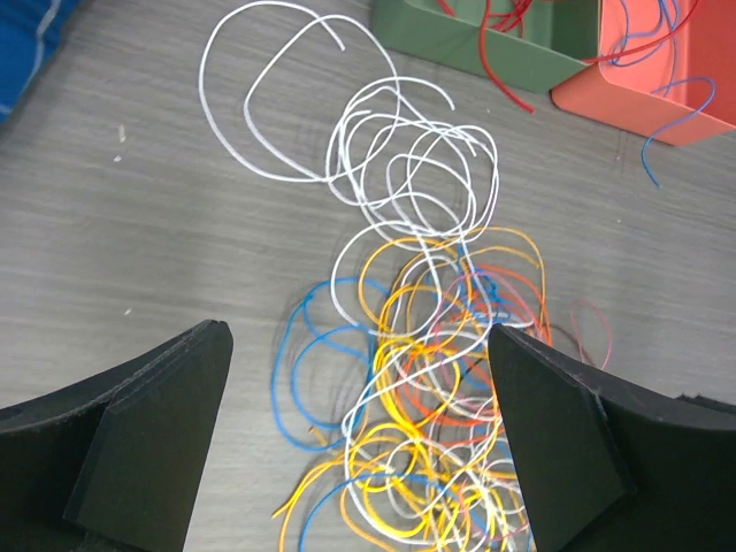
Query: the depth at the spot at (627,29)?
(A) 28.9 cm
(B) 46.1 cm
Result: (B)
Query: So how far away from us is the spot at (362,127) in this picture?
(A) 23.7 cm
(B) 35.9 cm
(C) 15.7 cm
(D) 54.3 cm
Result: (B)
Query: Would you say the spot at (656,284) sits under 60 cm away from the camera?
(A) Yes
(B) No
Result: (A)
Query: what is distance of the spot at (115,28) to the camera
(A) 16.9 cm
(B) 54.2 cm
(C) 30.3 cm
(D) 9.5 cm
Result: (C)
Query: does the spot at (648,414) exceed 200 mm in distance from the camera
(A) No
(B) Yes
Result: (A)
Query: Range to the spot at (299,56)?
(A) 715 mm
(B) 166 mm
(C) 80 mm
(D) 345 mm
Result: (D)
